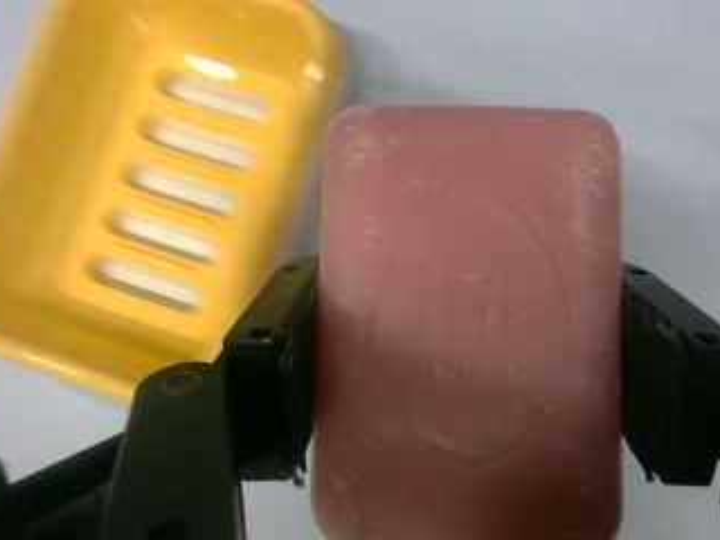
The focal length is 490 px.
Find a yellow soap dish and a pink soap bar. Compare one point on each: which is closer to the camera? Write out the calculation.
Yellow soap dish: at (120, 237), depth ≈ 16.8 cm
Pink soap bar: at (466, 439), depth ≈ 6.9 cm
Depths: 6.9 < 16.8
Answer: pink soap bar
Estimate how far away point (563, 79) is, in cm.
17.6
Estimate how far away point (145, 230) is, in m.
0.168
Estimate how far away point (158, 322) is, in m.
0.163
